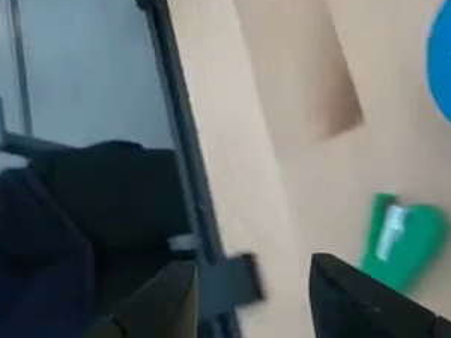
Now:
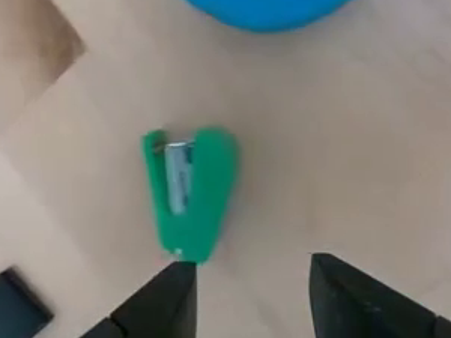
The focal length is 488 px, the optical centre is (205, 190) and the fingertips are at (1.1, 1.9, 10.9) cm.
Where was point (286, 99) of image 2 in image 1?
out of view
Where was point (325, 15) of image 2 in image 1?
out of view
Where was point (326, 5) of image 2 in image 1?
out of view
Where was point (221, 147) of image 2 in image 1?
[429, 223]
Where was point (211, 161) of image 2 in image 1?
[417, 230]
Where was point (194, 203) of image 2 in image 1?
[394, 255]
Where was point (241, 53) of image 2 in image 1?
out of view
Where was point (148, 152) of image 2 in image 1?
[375, 206]
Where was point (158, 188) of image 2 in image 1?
[373, 234]
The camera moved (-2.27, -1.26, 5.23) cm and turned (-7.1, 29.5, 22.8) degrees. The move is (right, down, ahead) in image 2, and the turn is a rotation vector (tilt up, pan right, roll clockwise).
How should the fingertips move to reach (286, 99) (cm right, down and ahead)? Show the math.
In image 1: out of view, so can't triangulate
Estimated depth ≈ 14.1 cm
Right of the camera = (x - centre x) × depth / focal length = (286 - 205) × 14.1 / 488 = 2.3 cm
Down from the camera = (y - centre y) × depth / focal length = (99 - 190) × 14.1 / 488 = -2.6 cm
Offset = (right, down, depth) - fingertips = (2.3, -2.6, 14.1) - (1.1, 1.9, 10.9) = (1.2, -4.5, 3.2) cm
Between the fingers? no
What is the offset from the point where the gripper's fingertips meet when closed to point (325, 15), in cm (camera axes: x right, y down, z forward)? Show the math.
In image 1: out of view, so can't triangulate
Estimated depth ≈ 12.0 cm
Right of the camera = (x - centre x) × depth / focal length = (325 - 205) × 12.0 / 488 = 3.0 cm
Down from the camera = (y - centre y) × depth / focal length = (15 - 190) × 12.0 / 488 = -4.3 cm
Offset = (right, down, depth) - fingertips = (3.0, -4.3, 12.0) - (1.1, 1.9, 10.9) = (1.9, -6.2, 1.1) cm
Between the fingers? no
